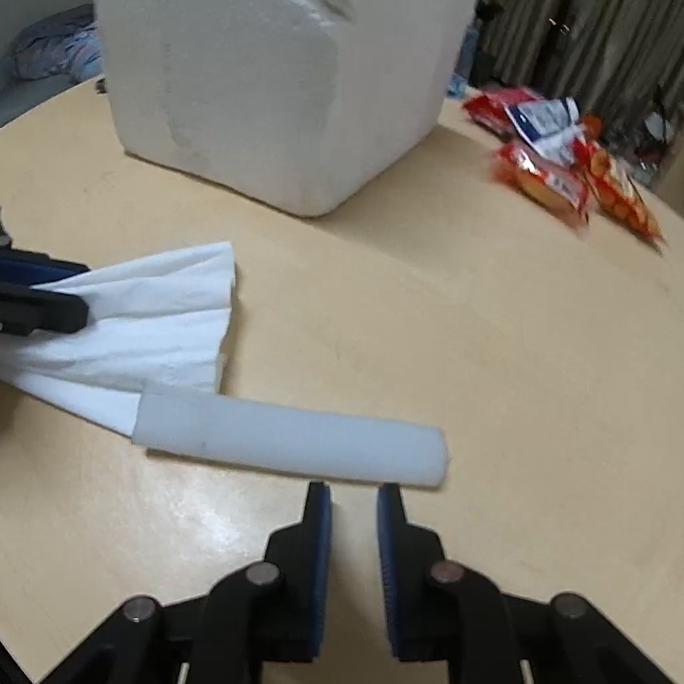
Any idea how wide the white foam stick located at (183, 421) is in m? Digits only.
0.021
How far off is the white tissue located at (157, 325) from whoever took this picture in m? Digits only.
0.144
